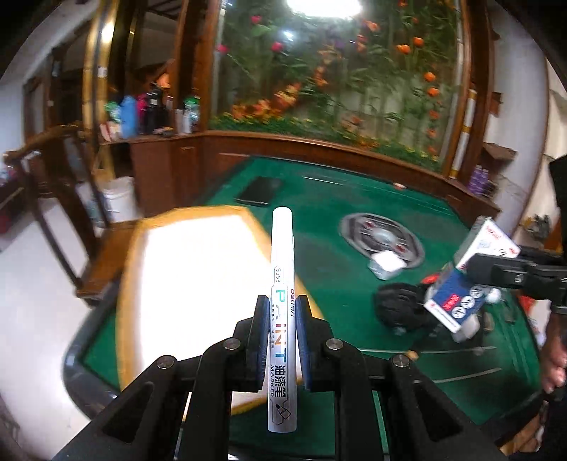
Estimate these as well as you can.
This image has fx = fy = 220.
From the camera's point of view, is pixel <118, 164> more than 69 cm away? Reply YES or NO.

YES

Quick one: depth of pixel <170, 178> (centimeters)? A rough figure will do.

139 cm

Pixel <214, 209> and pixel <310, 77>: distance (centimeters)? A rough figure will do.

127 cm

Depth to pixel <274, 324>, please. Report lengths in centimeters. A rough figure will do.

11 cm

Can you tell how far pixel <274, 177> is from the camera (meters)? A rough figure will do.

0.62 m

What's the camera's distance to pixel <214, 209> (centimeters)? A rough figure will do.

35 cm

